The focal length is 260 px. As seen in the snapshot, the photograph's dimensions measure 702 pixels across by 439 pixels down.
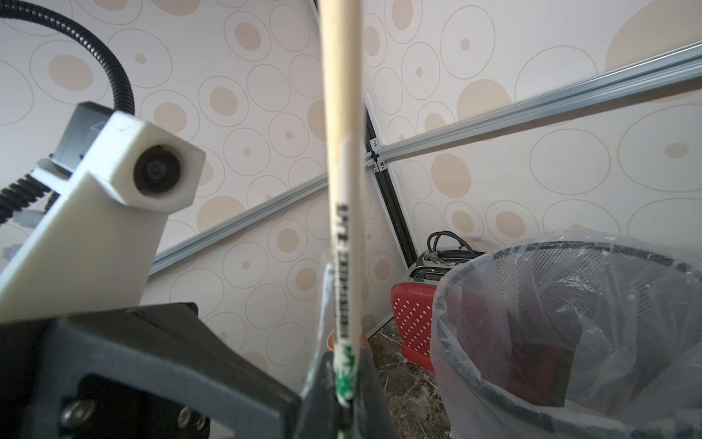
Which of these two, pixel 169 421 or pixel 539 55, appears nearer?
pixel 169 421

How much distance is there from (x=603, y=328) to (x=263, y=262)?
61.2cm

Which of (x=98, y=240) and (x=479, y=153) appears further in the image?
(x=479, y=153)

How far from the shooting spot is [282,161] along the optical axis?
0.654 meters

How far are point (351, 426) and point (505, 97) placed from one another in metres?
0.520

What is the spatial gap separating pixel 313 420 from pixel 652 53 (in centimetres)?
48.4

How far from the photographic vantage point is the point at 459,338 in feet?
1.065

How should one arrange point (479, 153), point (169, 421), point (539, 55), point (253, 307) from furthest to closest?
point (253, 307) > point (479, 153) > point (539, 55) > point (169, 421)

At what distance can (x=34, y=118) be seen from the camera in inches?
17.20

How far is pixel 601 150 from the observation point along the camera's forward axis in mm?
384

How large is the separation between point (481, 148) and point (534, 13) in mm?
206

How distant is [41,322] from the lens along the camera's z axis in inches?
3.12

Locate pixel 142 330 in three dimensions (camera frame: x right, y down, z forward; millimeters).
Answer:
(-70, 35, 88)

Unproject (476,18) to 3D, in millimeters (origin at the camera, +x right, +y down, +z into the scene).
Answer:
(206, -308, 430)

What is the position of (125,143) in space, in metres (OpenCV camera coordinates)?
(-0.084, -0.026, 0.096)

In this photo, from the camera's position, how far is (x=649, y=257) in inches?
10.62

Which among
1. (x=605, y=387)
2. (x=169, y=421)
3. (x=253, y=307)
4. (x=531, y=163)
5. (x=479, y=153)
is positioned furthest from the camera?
(x=253, y=307)

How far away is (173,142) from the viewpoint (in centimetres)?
10.9

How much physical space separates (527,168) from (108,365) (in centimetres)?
56.7

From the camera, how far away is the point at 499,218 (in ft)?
1.847

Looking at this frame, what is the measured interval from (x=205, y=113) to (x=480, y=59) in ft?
1.820

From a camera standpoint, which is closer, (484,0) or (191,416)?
(191,416)

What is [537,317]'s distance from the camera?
374 mm
